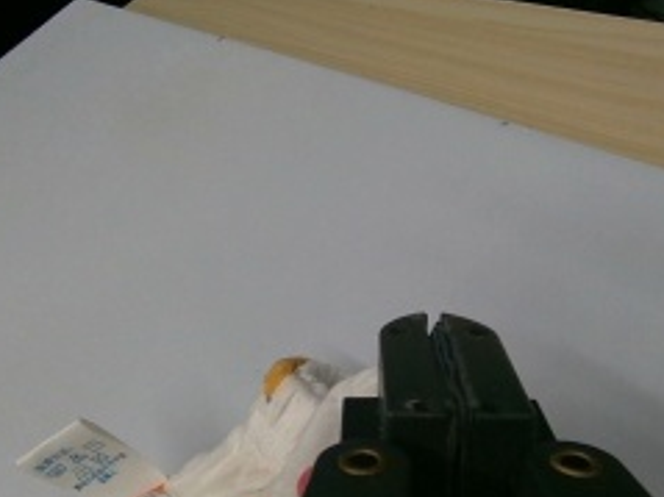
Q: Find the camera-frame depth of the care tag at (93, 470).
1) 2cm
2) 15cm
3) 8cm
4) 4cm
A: 2) 15cm
